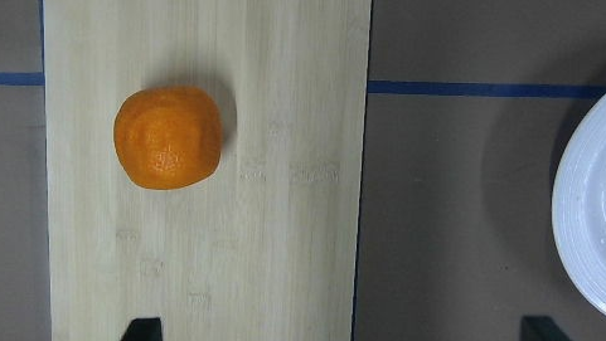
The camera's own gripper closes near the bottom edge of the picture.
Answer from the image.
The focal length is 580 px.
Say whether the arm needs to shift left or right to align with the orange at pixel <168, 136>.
left
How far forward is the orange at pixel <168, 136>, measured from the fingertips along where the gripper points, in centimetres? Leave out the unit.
22.3
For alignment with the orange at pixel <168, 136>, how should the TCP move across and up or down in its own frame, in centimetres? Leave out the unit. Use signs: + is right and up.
(-9.4, 2.4)
